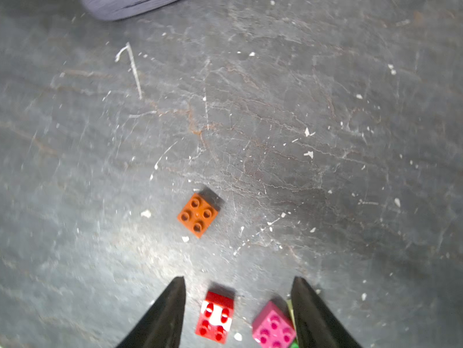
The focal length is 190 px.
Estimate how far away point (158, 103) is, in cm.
23.2
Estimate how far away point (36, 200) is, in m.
0.222
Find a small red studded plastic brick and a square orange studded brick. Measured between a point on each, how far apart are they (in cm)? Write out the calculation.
Small red studded plastic brick: pixel (217, 306), depth ≈ 19.7 cm
Square orange studded brick: pixel (198, 214), depth ≈ 20.1 cm
Difference in the image plane ≈ 8.8 cm
Depth difference = 20.1 - 19.7 = 0.4 cm
Total distance = √(difference in the image plane² + depth difference²) = √(8.8² + 0.4²) = 8.8 cm
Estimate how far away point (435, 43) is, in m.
0.239
